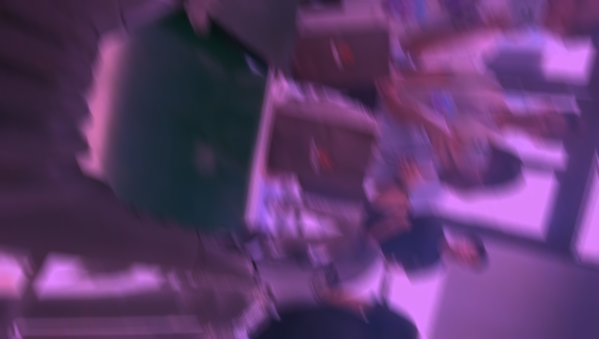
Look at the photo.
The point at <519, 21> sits 30.5 inches from the camera.
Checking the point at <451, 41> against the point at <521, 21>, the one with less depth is the point at <521, 21>.
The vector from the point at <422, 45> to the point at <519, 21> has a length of 10.4 inches.
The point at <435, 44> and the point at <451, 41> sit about 2.0 inches from each other.
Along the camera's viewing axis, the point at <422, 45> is 38.4 inches out.
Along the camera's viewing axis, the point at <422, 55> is 39.1 inches out.
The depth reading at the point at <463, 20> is 36.2 inches.
